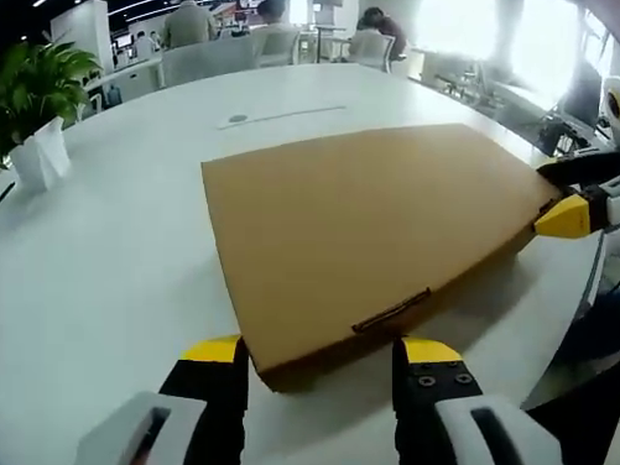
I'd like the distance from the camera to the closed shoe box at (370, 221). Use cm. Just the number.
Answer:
14.0
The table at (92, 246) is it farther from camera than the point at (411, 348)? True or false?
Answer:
true
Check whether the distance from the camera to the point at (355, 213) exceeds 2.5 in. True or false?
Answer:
true
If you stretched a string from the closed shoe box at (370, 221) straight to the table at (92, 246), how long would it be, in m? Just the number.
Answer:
0.321
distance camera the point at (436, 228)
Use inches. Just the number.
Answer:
5.4
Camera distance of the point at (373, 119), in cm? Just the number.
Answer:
49.2
